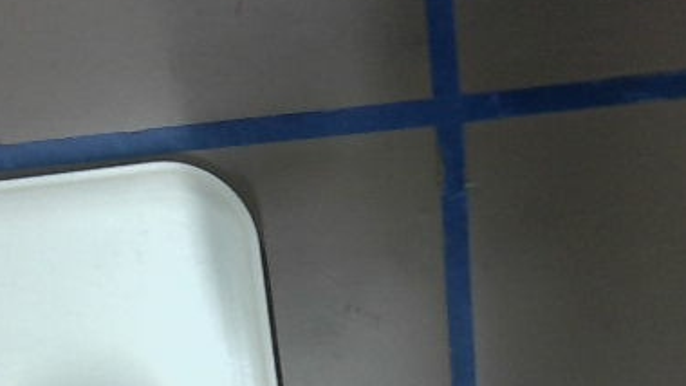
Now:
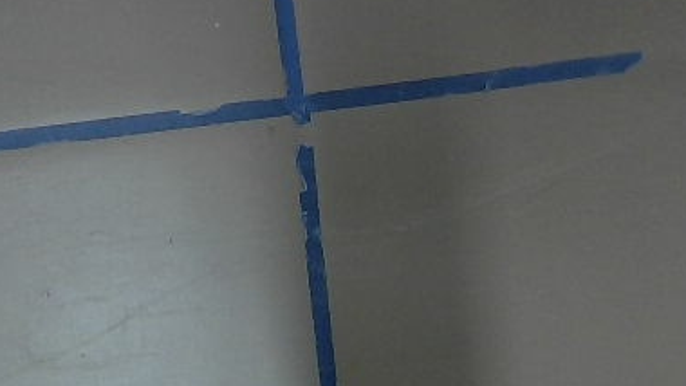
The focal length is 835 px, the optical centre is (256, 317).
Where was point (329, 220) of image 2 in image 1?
out of view
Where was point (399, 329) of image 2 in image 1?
out of view
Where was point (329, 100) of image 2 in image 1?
out of view
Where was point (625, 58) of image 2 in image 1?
out of view
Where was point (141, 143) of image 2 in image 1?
out of view
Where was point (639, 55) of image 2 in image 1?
out of view
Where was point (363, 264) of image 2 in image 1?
out of view
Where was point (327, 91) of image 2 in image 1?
out of view
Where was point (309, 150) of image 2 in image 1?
out of view
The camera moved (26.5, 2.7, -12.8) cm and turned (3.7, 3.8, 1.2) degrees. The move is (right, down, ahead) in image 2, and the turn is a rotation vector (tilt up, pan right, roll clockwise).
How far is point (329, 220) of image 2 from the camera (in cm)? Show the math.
In image 1: out of view, so can't triangulate
Estimated depth: about 46.3 cm
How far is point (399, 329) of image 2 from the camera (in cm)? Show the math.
In image 1: out of view, so can't triangulate
Estimated depth: about 47.8 cm
